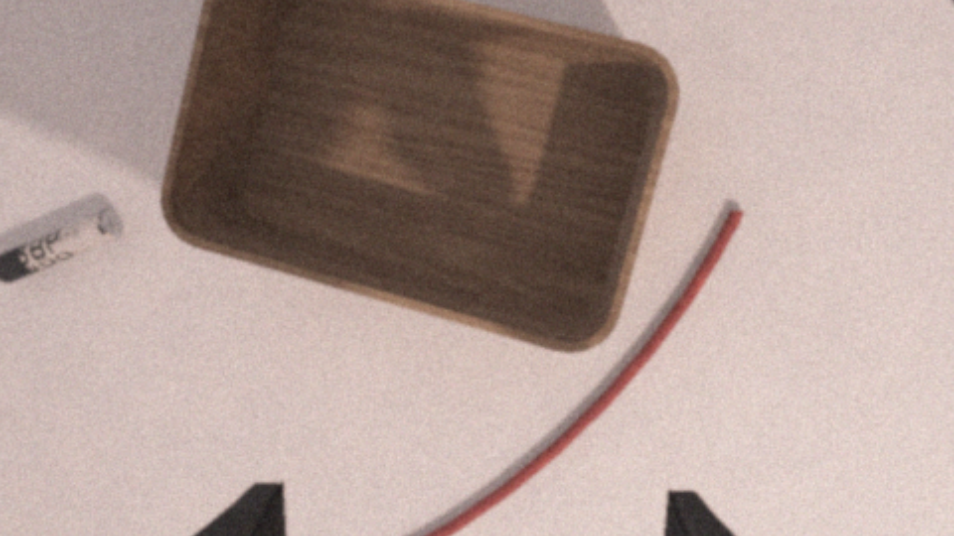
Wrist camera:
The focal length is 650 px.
Compute the x-y correction (tool frame, no approach) needed to point the gripper at the tray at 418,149.
A) 2.2 cm to the left, 6.4 cm up
B) 2.2 cm to the right, 6.4 cm down
C) 2.2 cm to the right, 6.4 cm up
D) 2.2 cm to the left, 6.4 cm down
A
Report the battery's offset above or below the gripper's aim line in the tool frame.
A) 3.1 cm down
B) 3.1 cm up
B
how far to strafe and how far to raise or lower to aim at the surface at 629,257
A) 3.7 cm to the right, 4.3 cm up
B) 3.7 cm to the left, 4.3 cm down
C) 3.7 cm to the left, 4.3 cm up
D) 3.7 cm to the right, 4.3 cm down
A
What's the image-vertical offset of the surface at 390,229 from the gripper's line in the wrist camera?
A) 3.8 cm up
B) 3.8 cm down
A
Which way, and how far, should the hand shift sideways to be centered on the battery?
A) 14.4 cm to the left
B) 14.4 cm to the right
A
Should the jaws be shifted right to match up with the surface at 390,229?
A) No
B) Yes
A
Work out how far the battery is from the camera's viewpoint.
A) 21.6 cm
B) 11.7 cm
C) 39.8 cm
A
